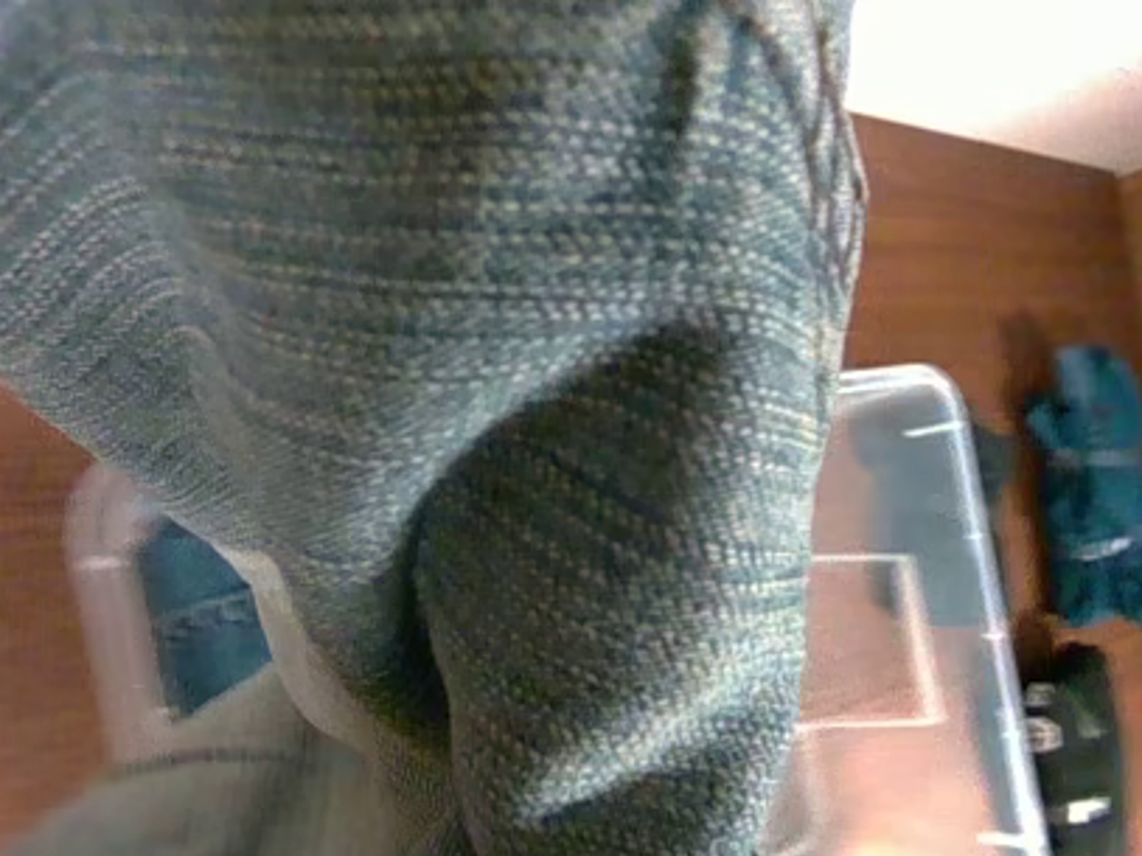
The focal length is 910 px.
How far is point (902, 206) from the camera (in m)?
0.68
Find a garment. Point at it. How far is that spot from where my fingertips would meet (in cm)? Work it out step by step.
Where the fingertips would meet: at (611, 829), depth ≈ 9.5 cm
Garment: at (1090, 419), depth ≈ 71.4 cm
Ahead = object depth - fingertip depth = 71.4 - 9.5 = 61.9 cm
Right of the fingertips ≈ 37.0 cm
Down from the fingertips ≈ -10.3 cm
Total distance = sqrt(ahead^2 + right^2 + down^2) = sqrt(61.9^2 + 37.0^2 + (-10.3)^2) = 72.8 cm
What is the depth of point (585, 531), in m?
0.07
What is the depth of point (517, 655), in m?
0.07
